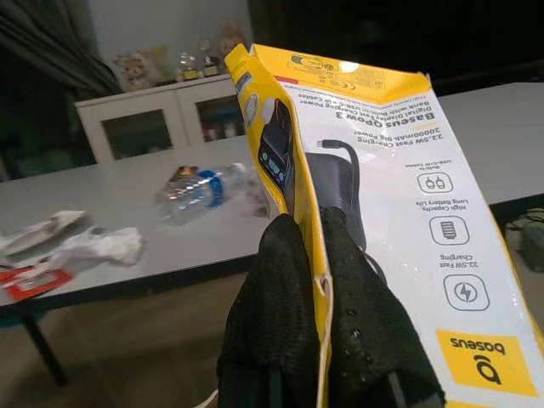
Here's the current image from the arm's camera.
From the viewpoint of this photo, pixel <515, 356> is 86mm away.
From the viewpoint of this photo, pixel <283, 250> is 73mm away.
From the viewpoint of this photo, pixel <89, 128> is 1318mm away.
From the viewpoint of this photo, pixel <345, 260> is 70mm away.
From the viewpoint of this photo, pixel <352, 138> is 152mm away.
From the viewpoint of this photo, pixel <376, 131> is 158mm away.
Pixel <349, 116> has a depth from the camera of 160mm.
